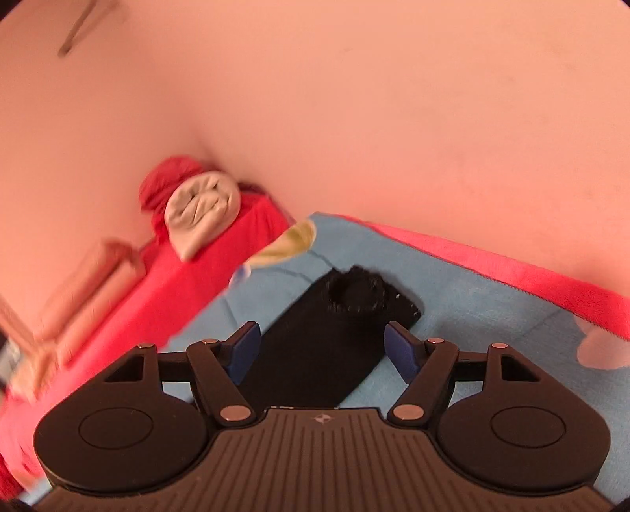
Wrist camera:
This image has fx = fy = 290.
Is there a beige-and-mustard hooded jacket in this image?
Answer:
nope
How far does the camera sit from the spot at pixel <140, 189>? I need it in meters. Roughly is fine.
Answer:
1.13
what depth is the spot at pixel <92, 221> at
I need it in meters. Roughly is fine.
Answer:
1.12
